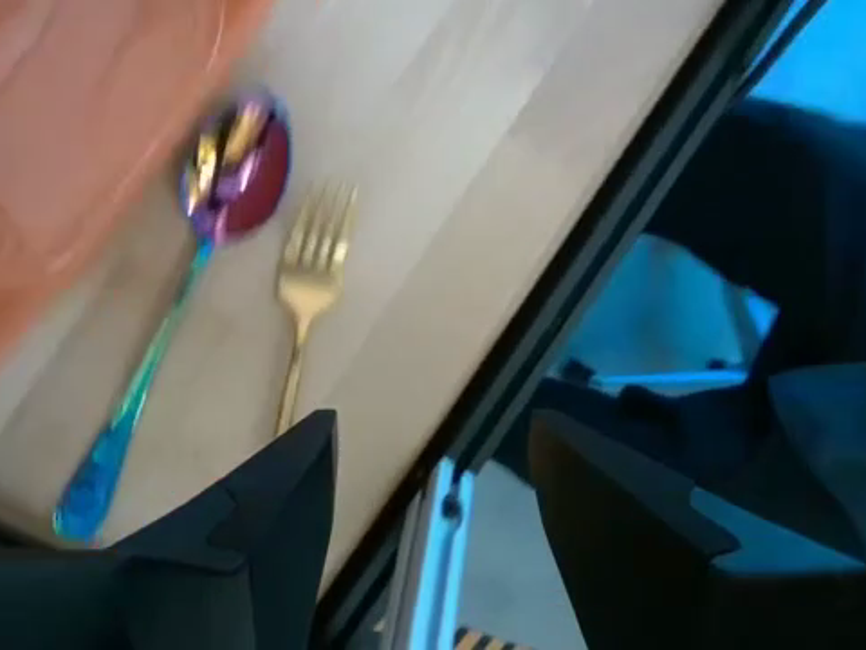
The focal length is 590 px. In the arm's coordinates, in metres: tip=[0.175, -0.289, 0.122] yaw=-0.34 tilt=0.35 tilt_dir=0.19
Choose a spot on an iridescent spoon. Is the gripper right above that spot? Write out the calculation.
Iridescent spoon: pixel (165, 329)
Going straight down, the gripper lands at: (309, 326)
Offset right in the image ≈ -0.054 m
Offset up in the image ≈ 0.002 m
Image right, in the arm's axes = (cos(yaw), sin(yaw)) = (cos(-0.34), sin(-0.34)) = (0.943, -0.333)
Image up, in the arm's axes = (-sin(yaw), cos(yaw)) = (0.333, 0.943)
Move = offset right × image right + offset up × image up = -0.054 × (0.943, -0.333) + 0.002 × (0.333, 0.943) = (-0.050, 0.020) m
Goal = tip + move = (0.175, -0.289) + (-0.050, 0.020) = (0.125, -0.269) m
Distance to move = √((-0.050)² + 0.020²) = 0.054 m
Lined up (within 0.02 m)? 0.054 ≥ 0.02, so no
